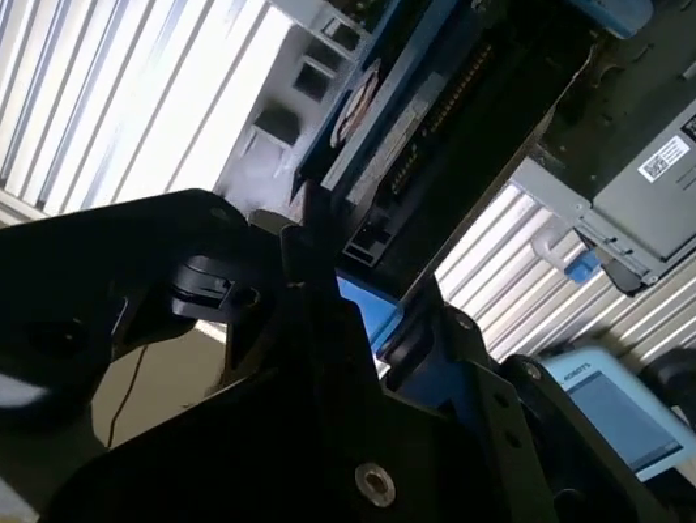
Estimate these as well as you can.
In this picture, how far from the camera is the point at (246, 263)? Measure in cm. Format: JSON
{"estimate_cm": 10.1}

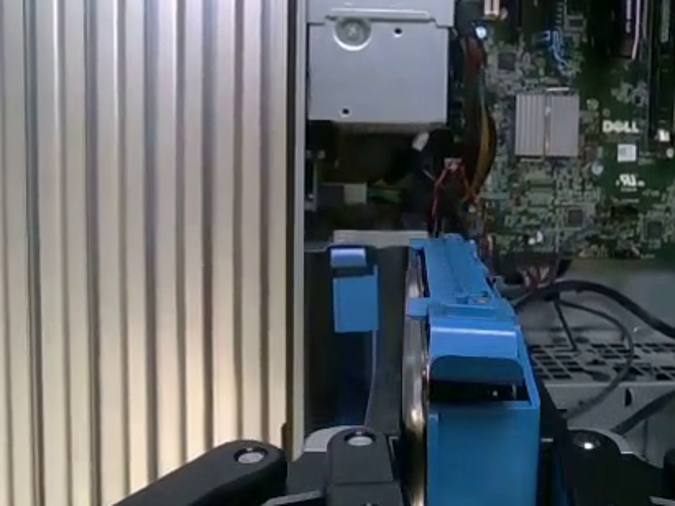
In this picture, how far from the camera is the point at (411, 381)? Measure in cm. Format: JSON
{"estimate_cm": 13.8}

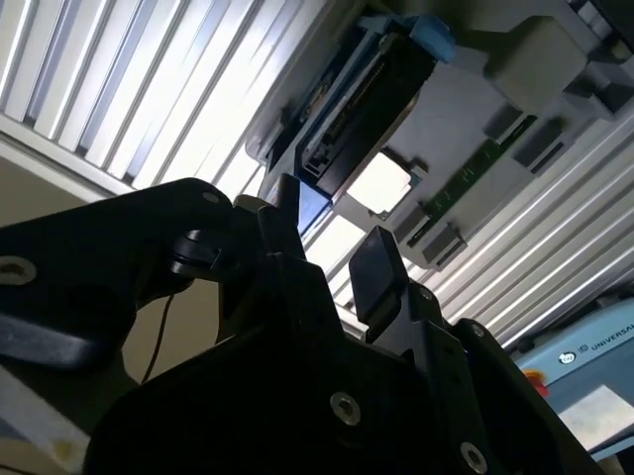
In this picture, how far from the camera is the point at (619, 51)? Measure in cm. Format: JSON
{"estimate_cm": 26.7}

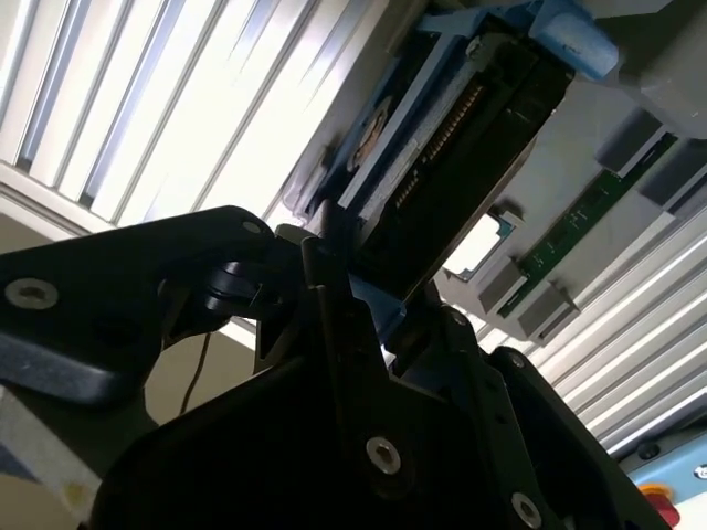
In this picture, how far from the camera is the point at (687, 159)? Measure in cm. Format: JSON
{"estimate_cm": 24.5}

